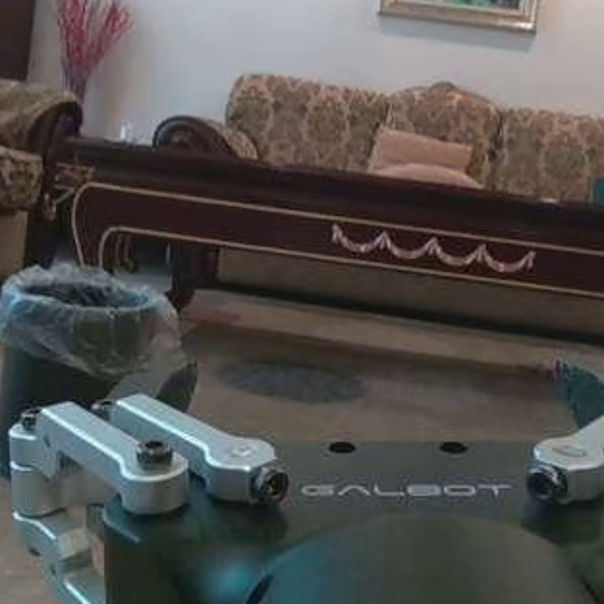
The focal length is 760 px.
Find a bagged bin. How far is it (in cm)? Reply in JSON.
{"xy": [87, 336], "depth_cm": 106.2}
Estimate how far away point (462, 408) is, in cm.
176.9
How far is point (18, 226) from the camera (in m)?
2.357
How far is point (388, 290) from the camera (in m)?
2.897
